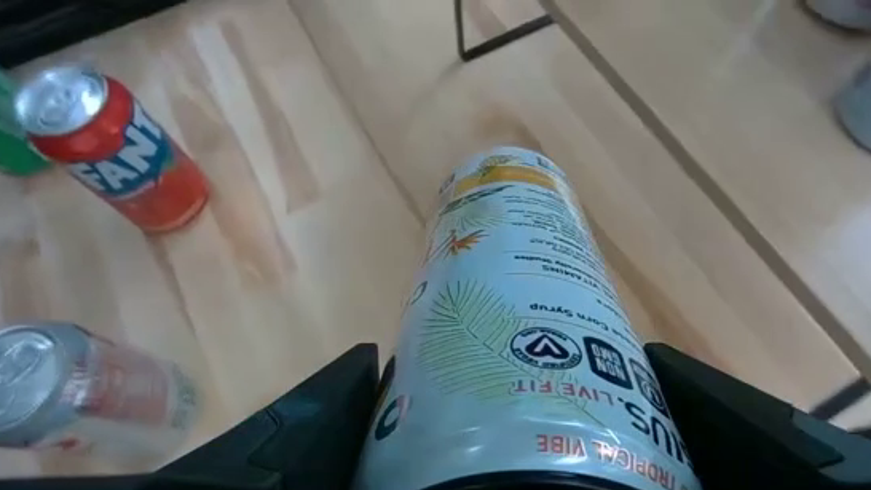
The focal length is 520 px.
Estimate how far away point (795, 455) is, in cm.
6.3
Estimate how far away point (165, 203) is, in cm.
37.9
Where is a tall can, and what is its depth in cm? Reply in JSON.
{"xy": [91, 128], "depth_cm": 30.8}
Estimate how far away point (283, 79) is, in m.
0.469
